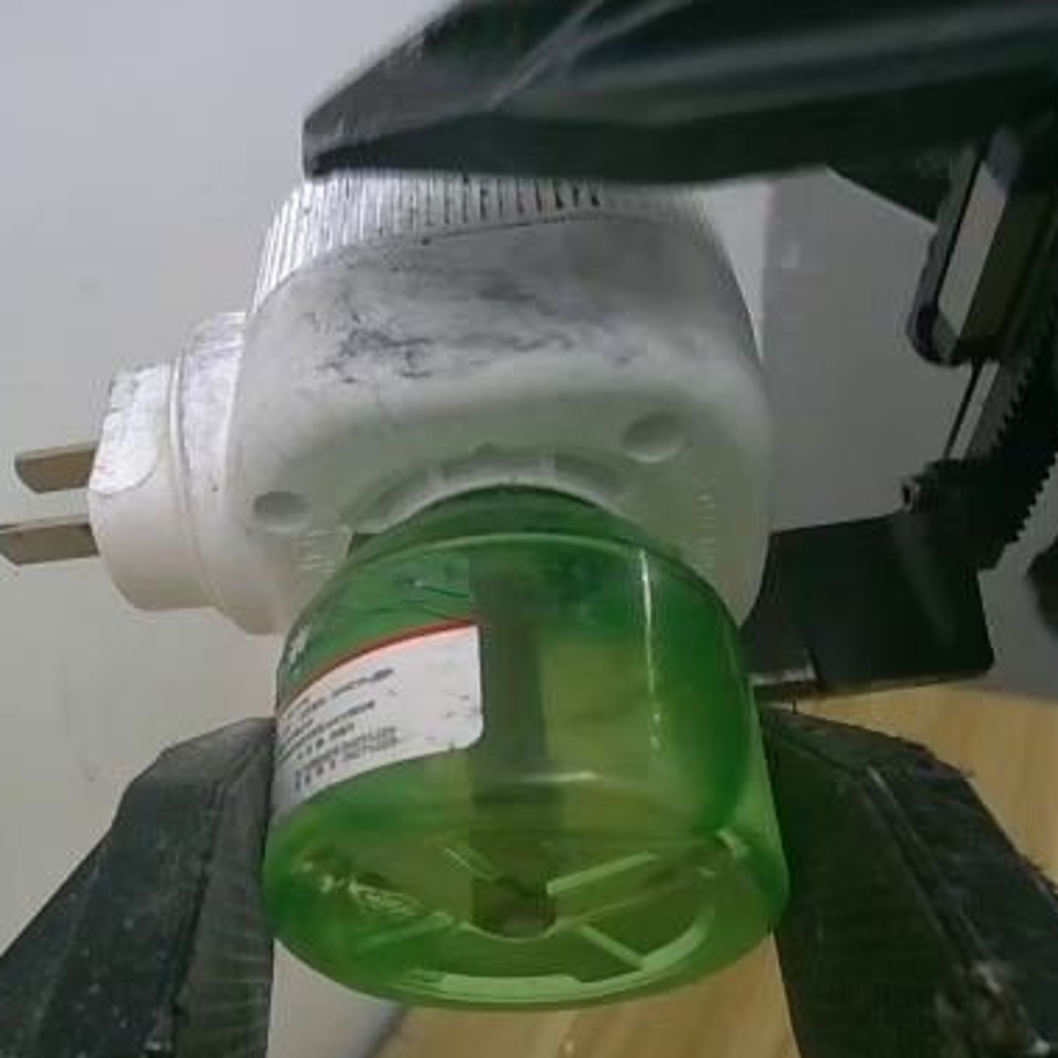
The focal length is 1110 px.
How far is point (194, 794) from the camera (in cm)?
8.0
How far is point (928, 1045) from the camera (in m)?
0.064
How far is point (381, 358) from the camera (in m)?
0.092
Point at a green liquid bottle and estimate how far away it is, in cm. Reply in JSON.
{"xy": [526, 822], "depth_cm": 7.2}
